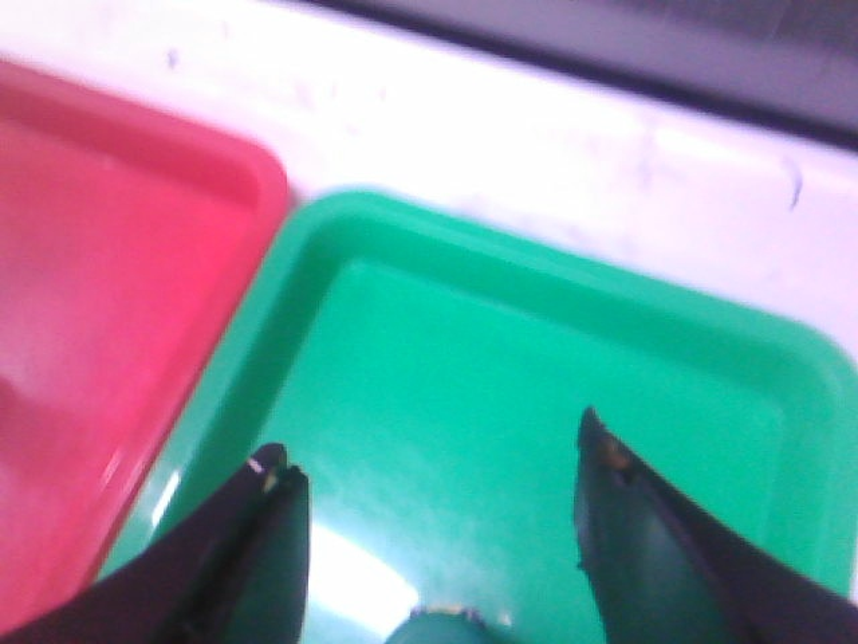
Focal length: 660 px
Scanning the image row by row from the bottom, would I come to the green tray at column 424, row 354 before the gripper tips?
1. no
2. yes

1.

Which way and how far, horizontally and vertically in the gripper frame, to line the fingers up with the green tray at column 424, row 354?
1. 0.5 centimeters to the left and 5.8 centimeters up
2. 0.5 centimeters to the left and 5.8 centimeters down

2.

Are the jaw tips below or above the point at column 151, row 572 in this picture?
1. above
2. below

1.

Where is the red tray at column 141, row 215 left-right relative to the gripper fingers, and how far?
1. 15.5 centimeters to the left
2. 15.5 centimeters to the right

1.

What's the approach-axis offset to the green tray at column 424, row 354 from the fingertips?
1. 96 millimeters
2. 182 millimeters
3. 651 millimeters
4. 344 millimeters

2.

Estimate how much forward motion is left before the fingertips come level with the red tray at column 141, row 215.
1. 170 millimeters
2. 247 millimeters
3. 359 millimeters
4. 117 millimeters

2.

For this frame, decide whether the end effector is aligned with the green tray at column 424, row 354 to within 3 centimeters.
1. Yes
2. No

2.

